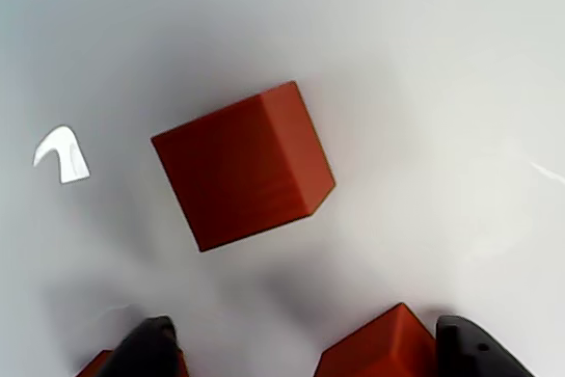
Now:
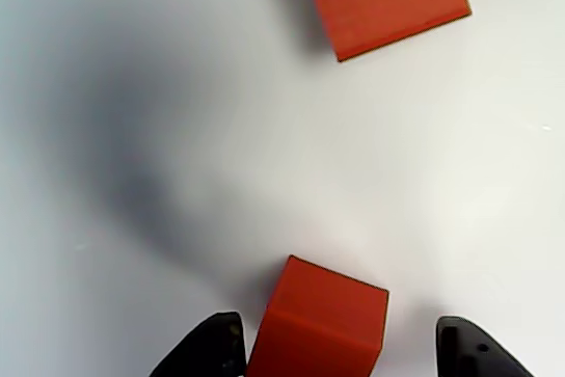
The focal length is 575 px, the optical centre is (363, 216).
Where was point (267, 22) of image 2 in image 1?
[162, 194]
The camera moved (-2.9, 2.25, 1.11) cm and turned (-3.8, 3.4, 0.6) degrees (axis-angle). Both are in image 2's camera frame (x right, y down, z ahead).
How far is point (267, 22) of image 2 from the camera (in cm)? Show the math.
Same point in image 1: (162, 194)
Lens distortion: too large to triangulate
Depth by eye ≈ 9.1 cm
